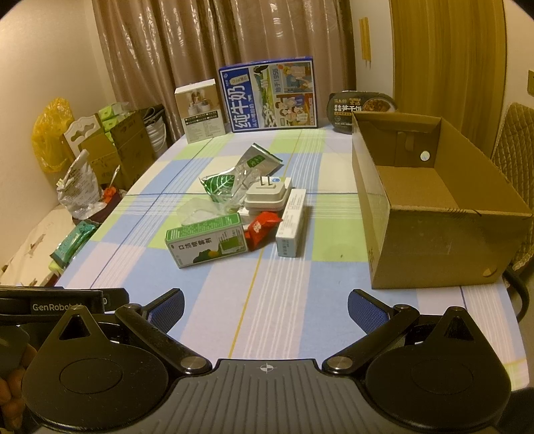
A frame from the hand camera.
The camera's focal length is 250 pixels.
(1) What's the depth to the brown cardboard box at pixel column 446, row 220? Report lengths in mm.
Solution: 209
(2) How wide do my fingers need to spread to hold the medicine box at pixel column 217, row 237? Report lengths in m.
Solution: 0.059
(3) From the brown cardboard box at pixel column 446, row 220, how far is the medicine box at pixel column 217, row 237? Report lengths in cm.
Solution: 28.7
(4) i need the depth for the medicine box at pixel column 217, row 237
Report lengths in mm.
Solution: 346
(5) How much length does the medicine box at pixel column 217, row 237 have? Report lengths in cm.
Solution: 11.0
